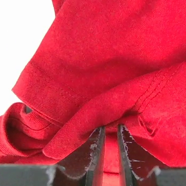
Query: Which has the lower depth value, the point at <174, 31> or the point at <22, 74>?
Result: The point at <174, 31>
Query: Which has the lower depth value, the point at <19, 59> or the red cloth at <164, 39>?
Result: The red cloth at <164, 39>
Query: Which has the lower depth value, the point at <167, 28> or the point at <32, 106>?
Result: The point at <167, 28>
